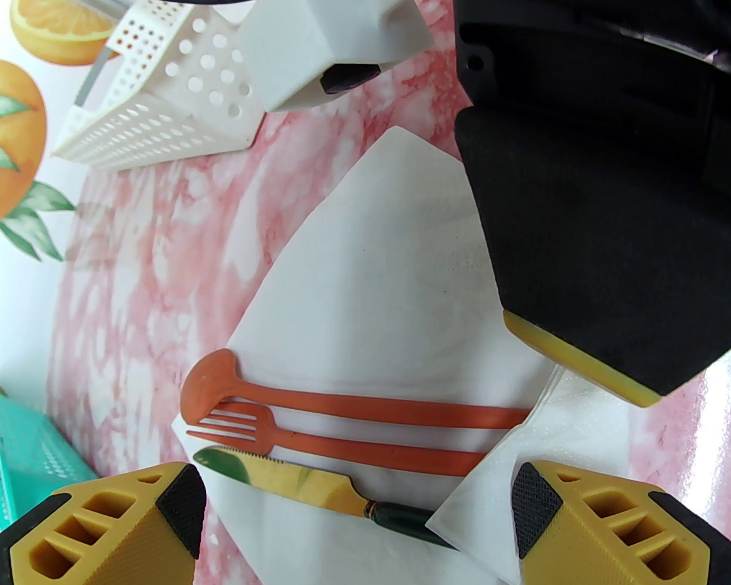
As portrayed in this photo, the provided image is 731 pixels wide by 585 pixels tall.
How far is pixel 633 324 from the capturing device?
50 mm

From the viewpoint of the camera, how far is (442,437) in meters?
0.122

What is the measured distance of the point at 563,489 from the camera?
7.1 cm

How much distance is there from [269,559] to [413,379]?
112mm

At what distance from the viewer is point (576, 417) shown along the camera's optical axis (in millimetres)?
100

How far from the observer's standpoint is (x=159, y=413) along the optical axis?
21.3 centimetres

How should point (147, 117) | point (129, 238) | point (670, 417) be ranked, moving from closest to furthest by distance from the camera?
point (670, 417) < point (147, 117) < point (129, 238)

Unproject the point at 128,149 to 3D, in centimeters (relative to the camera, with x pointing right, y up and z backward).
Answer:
(-17.8, 10.8, -24.5)

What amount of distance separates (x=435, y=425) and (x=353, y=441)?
31 millimetres

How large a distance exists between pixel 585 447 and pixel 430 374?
2.26 inches

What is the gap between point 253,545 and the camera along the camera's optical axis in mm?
155

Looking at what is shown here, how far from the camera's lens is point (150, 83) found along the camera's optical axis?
139 mm

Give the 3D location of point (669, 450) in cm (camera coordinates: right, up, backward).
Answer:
(9.1, -4.7, -8.3)

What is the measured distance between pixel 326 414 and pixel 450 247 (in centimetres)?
7.6

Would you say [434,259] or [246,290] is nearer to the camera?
[434,259]

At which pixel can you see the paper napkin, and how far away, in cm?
(378, 271), 14.9 cm

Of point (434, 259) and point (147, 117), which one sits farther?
point (147, 117)

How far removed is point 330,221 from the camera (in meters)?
0.166
